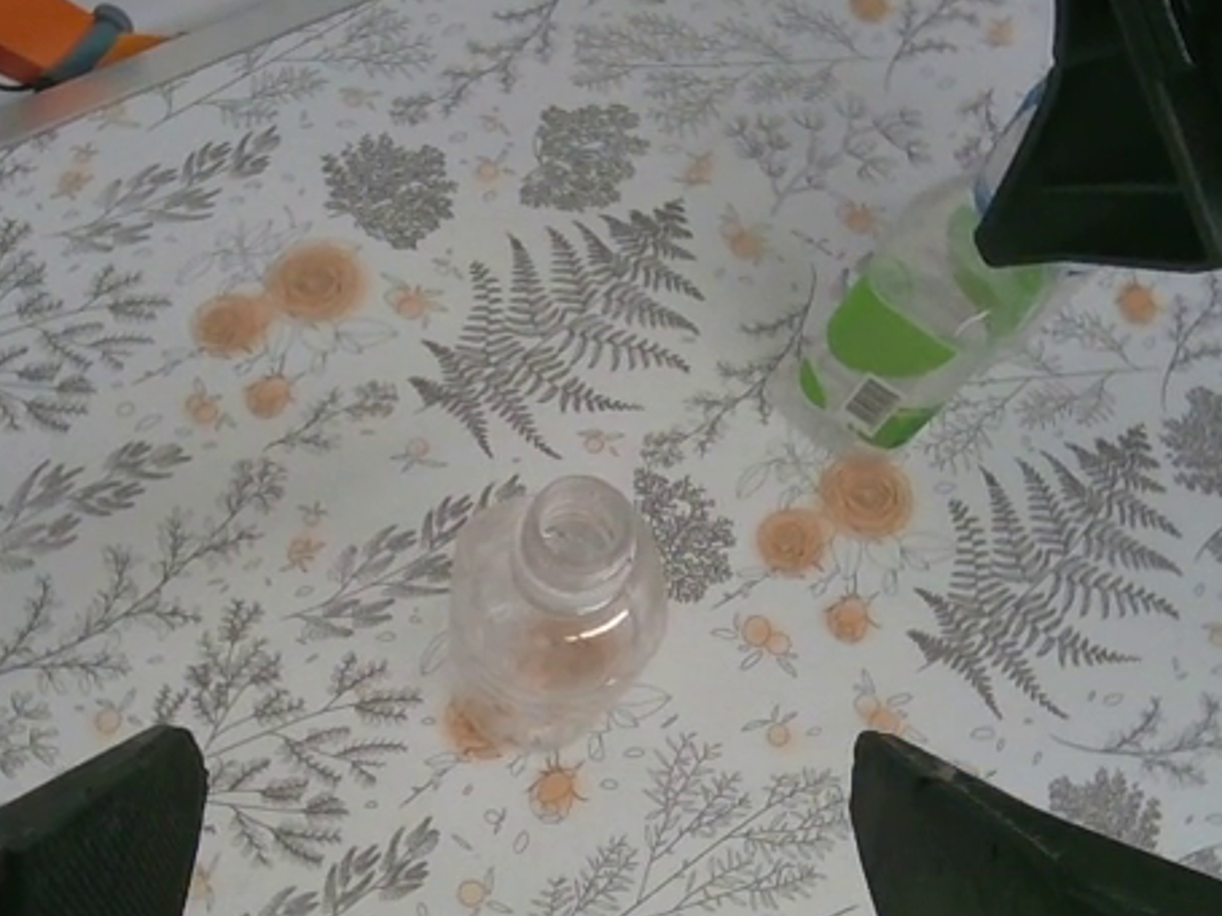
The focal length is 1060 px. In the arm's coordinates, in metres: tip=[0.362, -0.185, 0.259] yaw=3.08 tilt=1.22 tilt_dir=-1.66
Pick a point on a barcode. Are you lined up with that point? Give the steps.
Barcode: at (874, 401)
Going straight down, the gripper lands at: (475, 900)
Offset right in the image ≈ 0.146 m
Offset up in the image ≈ 0.181 m
Image right, in the arm's axes = (cos(yaw), sin(yaw)) = (cos(3.08), sin(3.08)) = (-0.998, 0.062)
Image up, in the arm's axes = (-sin(yaw), cos(yaw)) = (-0.062, -0.998)
Move = offset right * image right + offset up * image up = 0.146 * (-0.998, 0.062) + 0.181 * (-0.062, -0.998) = (-0.157, -0.172) m
New position = tip + move = (0.362, -0.185) + (-0.157, -0.172) = (0.205, -0.357) m
Distance to move = sqrt((-0.157)^2 + (-0.172)^2) = 0.233 m
Lined up (within 0.02 m)? 0.233 >= 0.02, so no
